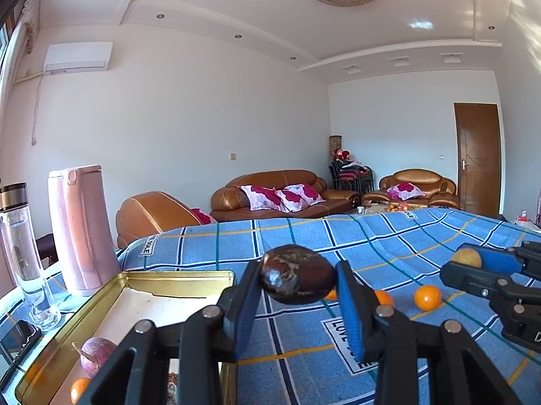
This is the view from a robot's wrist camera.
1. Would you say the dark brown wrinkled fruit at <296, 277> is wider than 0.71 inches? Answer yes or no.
yes
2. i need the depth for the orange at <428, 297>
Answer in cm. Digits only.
24.7
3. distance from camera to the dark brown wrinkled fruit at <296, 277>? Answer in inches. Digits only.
4.0
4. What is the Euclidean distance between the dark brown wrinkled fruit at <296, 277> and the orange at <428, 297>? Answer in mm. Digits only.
235
